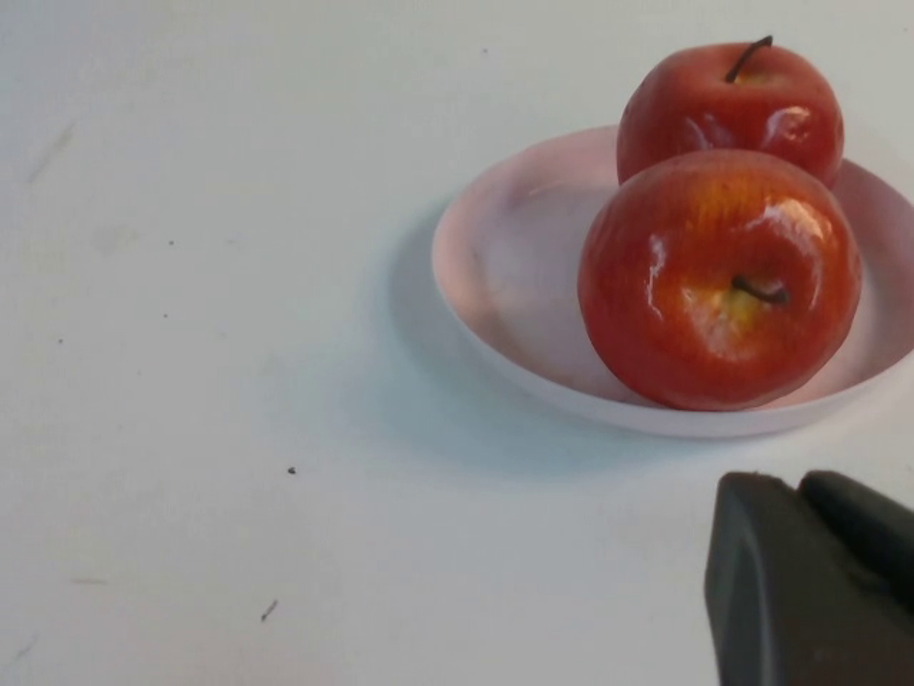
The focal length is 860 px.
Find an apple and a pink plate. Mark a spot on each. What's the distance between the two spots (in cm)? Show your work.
Apple: at (721, 270), depth ≈ 24.5 cm
Pink plate: at (509, 239), depth ≈ 36.7 cm
Difference in the image plane ≈ 5.8 cm
Depth difference = 36.7 - 24.5 = 12.2 cm
Straight-line distance = √(difference in the image plane² + depth difference²) = √(5.8² + 12.2²) = 13.5 cm
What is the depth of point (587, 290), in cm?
26.8
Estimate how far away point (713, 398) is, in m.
0.255
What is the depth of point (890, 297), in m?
0.323
